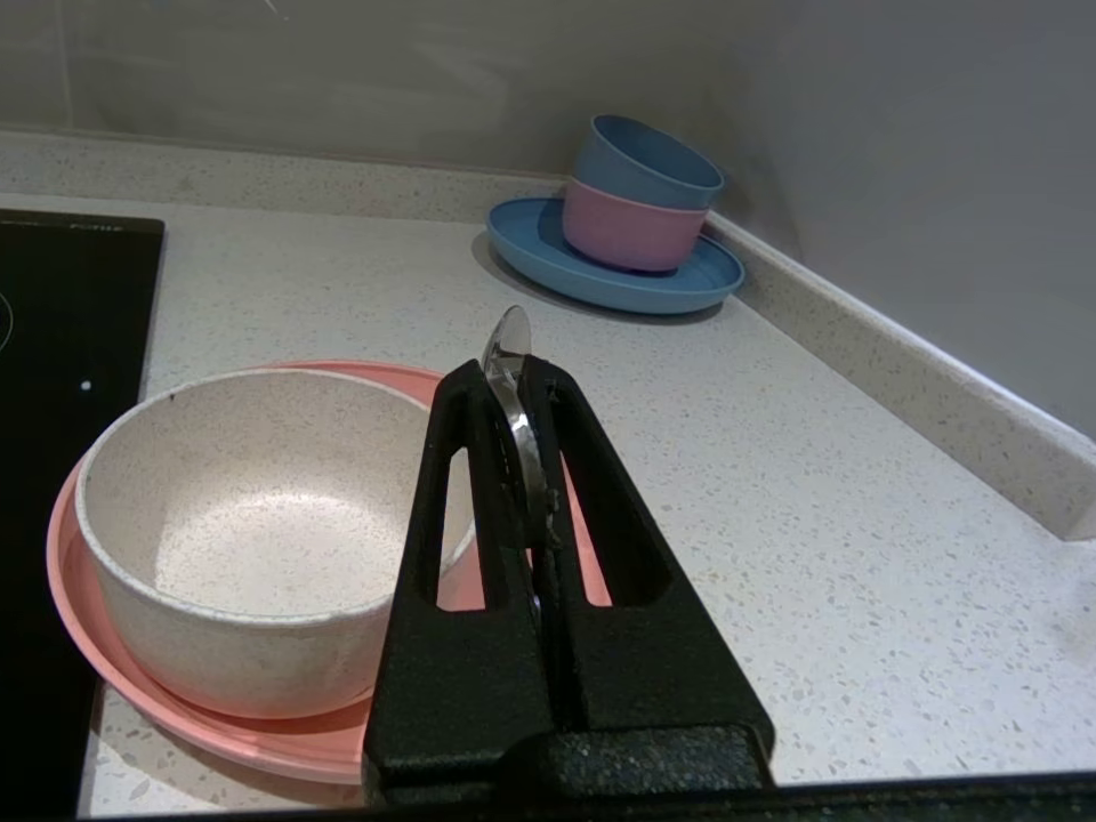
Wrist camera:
If a spotlight crossed the photo starting at the left edge, would it light the pale-pink plate at x=307, y=749 after or before lighting the centre?
before
If I flick the pale-pink plate at x=307, y=749 sideways toward whichever left-or-right border of the image is farthest, does it go right or left?
right
Pulling the cream-white bowl at x=247, y=481 toward the side edge of the photo it's farthest from: right or left?
right
Someone sharing the camera's viewpoint is told to glance toward the cream-white bowl at x=247, y=481. With 12 o'clock straight ahead, should they glance nearer 3 o'clock or 9 o'clock?
9 o'clock
